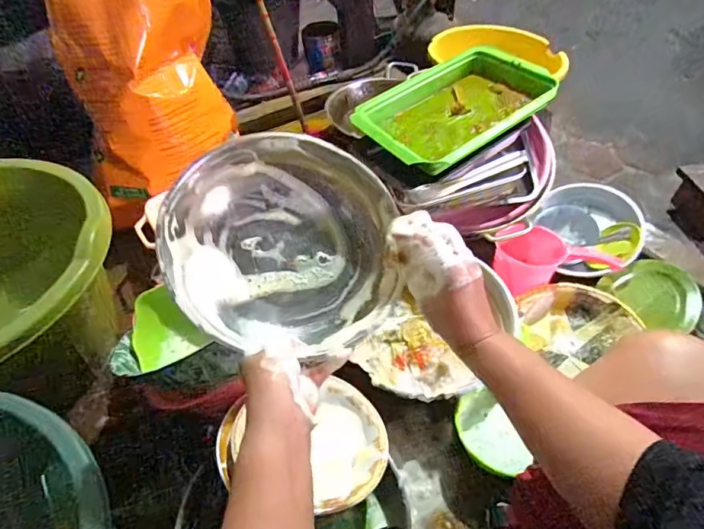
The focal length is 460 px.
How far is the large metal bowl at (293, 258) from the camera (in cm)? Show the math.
Edge pixels: (157, 215), (397, 215)
True span ~ 26.0 cm
Apparent span = 397 - 157 = 240 px
Depth = focal length * true span / apparent span = 460 * 26.0 / 240 = 49.8 cm
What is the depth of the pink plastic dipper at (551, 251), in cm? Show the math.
Edge pixels: (508, 288), (619, 259)
True span ~ 24.1 cm
Apparent span = sqrt((619 - 508)**2 + (288 - 259)**2) = 115 px
Depth = focal length * true span / apparent span = 460 * 24.1 / 115 = 96.4 cm
